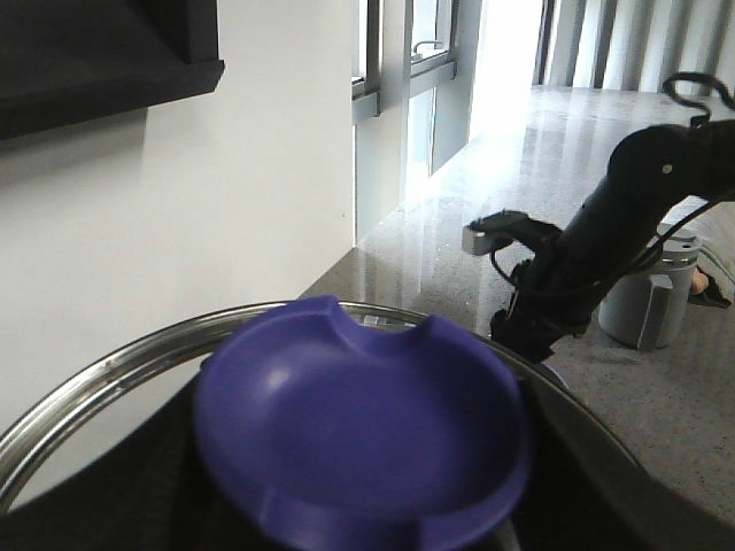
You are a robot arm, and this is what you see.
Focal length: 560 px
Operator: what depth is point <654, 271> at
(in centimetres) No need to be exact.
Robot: Its depth is about 60 centimetres.
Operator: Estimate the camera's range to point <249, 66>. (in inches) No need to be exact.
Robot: Roughly 22 inches.
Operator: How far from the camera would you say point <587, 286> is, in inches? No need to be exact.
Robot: Looks like 18 inches.
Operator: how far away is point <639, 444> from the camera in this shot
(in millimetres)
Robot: Around 514 millimetres.
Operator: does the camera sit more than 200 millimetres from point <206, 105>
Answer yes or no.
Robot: Yes.
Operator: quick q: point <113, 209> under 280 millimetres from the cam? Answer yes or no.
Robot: No.
